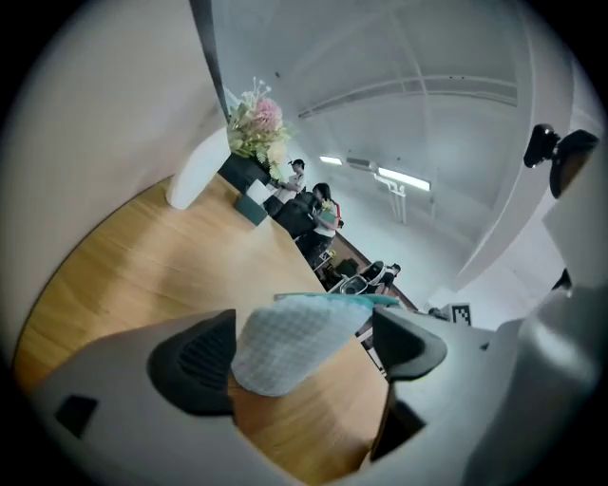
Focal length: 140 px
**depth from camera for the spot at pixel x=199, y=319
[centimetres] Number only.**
7

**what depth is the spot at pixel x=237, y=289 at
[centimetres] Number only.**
25

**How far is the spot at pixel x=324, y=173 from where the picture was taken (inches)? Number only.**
219

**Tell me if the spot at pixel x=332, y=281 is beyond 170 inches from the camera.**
no

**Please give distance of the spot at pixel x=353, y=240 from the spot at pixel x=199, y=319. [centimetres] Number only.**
411

